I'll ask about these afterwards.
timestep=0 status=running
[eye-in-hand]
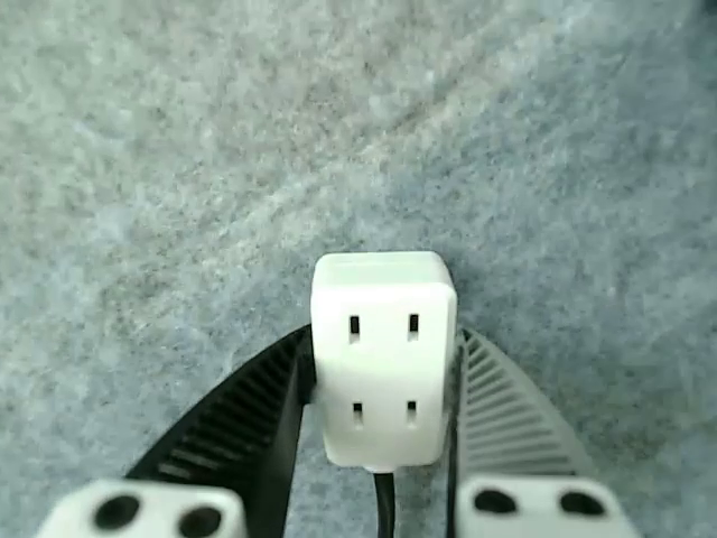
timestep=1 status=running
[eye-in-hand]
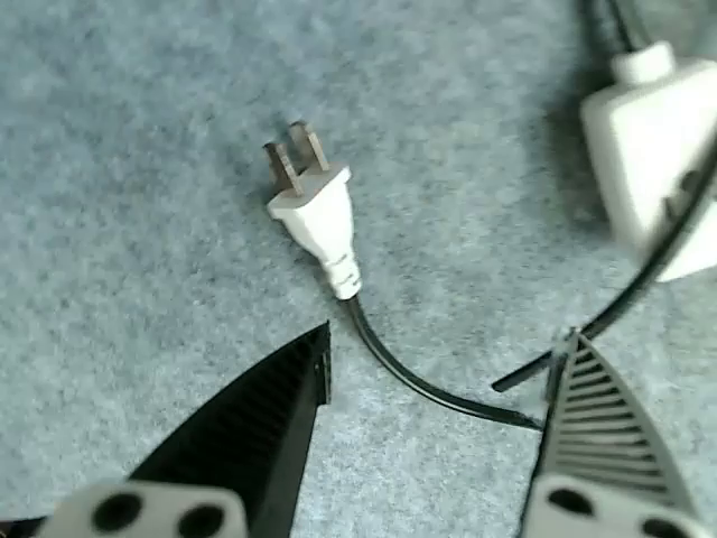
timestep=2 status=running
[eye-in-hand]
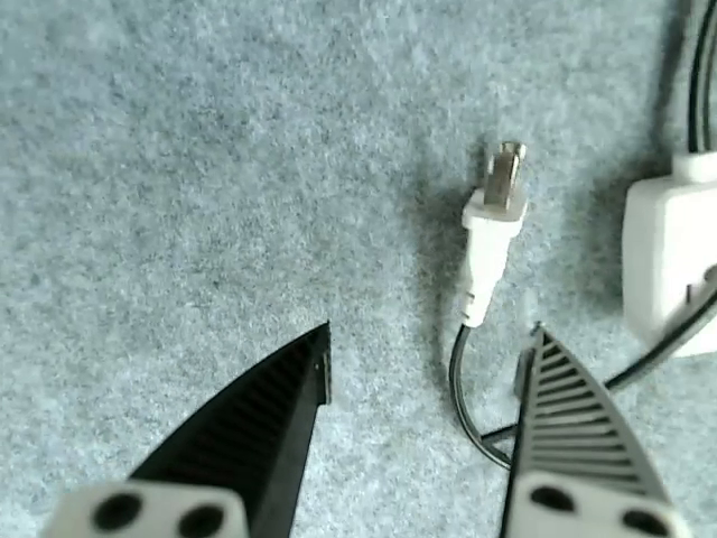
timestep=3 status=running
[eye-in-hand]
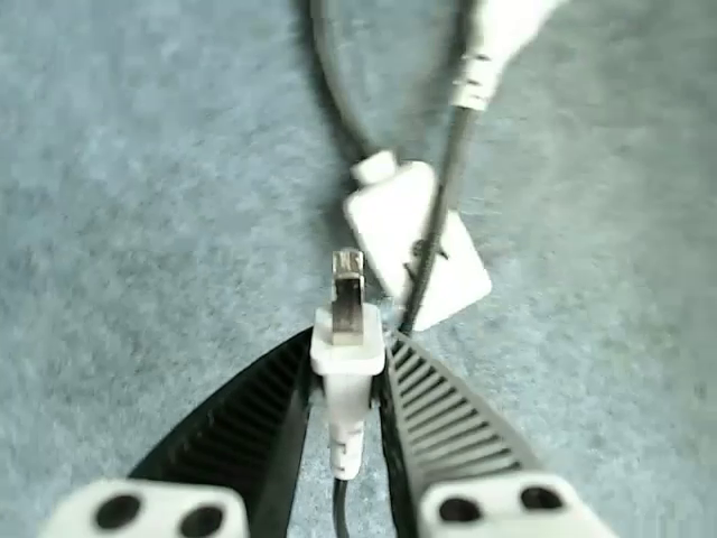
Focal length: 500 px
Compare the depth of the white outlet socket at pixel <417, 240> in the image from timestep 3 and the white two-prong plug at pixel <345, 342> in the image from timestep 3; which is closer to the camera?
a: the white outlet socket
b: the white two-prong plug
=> b: the white two-prong plug
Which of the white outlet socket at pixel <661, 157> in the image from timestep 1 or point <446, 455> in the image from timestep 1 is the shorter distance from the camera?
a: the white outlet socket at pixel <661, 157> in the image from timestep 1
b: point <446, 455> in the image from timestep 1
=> a: the white outlet socket at pixel <661, 157> in the image from timestep 1
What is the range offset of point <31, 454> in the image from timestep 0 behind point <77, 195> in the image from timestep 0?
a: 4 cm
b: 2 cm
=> a: 4 cm
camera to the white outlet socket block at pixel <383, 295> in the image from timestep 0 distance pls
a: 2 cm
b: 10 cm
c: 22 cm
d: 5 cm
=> b: 10 cm
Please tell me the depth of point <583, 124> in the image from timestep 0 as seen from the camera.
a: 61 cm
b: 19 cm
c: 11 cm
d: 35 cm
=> c: 11 cm
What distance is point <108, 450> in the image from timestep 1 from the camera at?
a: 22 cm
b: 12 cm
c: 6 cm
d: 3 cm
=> a: 22 cm
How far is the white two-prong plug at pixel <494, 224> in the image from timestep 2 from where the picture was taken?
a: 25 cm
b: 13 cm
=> b: 13 cm
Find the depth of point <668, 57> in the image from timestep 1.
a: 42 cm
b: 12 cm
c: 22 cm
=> b: 12 cm
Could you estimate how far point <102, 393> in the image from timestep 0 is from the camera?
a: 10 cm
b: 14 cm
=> b: 14 cm
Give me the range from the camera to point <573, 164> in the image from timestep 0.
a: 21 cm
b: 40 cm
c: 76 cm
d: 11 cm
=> d: 11 cm
